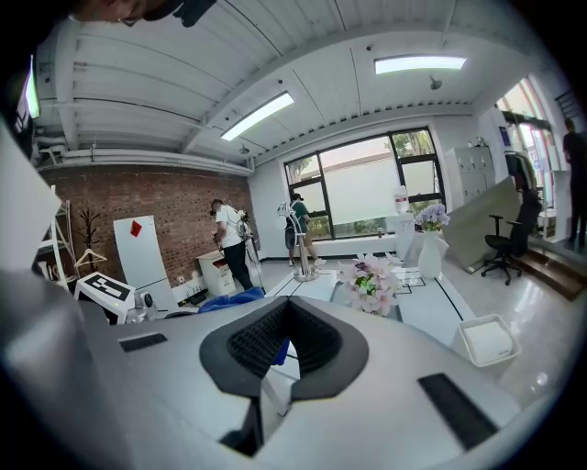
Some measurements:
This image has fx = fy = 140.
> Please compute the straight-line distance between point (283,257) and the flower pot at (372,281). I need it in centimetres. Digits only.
351
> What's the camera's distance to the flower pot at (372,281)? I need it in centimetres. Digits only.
32
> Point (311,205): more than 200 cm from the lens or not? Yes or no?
Yes.
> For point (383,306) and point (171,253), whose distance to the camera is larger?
point (171,253)
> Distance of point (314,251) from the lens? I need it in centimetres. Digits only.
280
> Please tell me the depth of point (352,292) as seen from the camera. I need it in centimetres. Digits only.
34
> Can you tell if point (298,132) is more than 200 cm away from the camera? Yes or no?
Yes.
